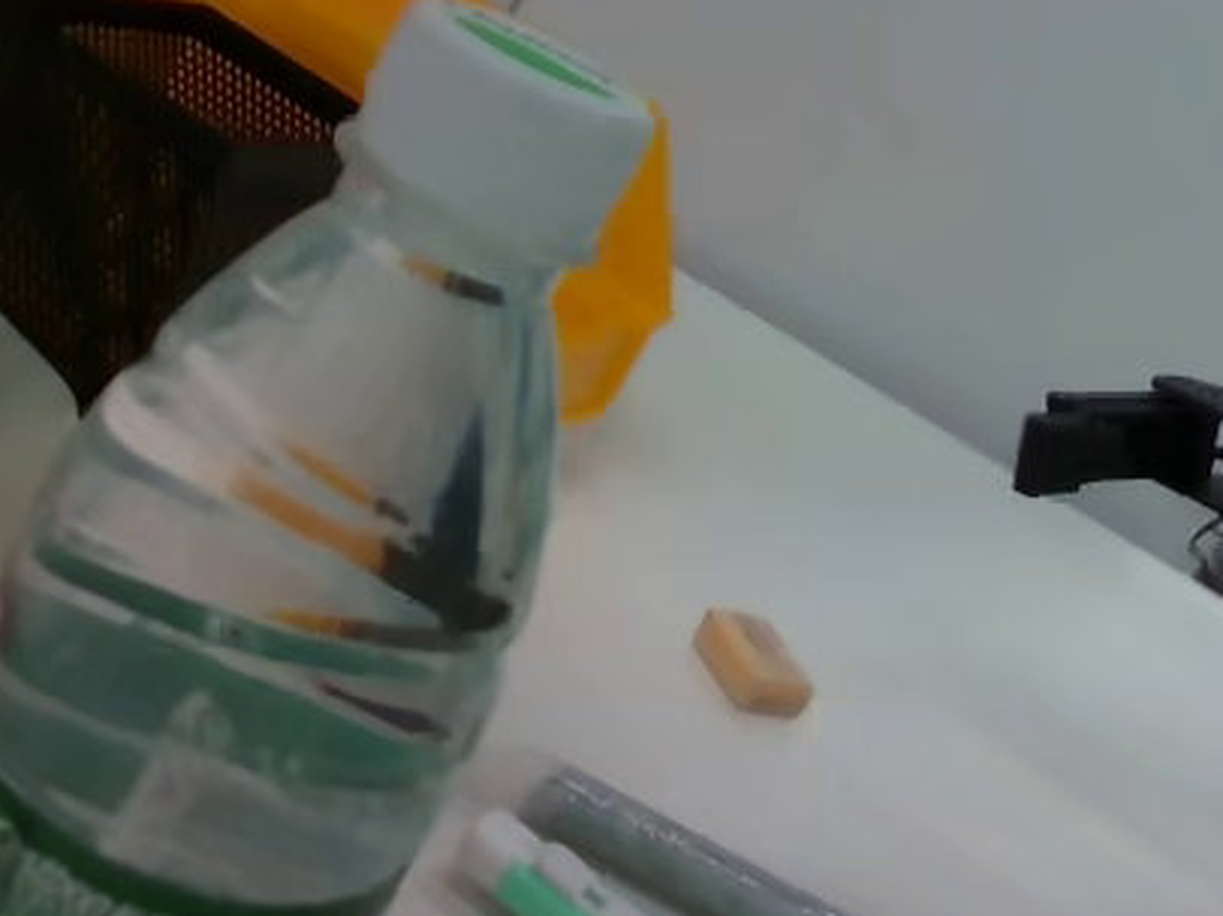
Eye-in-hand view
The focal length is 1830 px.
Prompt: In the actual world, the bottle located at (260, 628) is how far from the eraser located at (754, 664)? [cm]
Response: 31.4

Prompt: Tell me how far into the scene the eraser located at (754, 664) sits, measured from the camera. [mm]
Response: 494

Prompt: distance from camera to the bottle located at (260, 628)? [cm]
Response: 19.2

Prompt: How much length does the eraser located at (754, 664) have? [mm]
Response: 37

